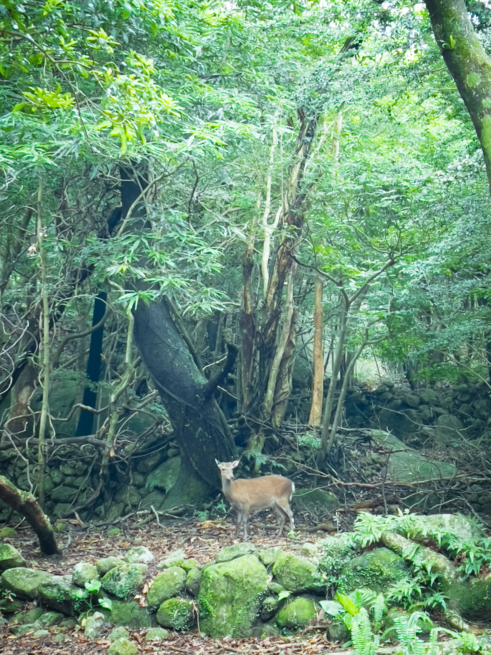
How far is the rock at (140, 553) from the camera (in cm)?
677.7
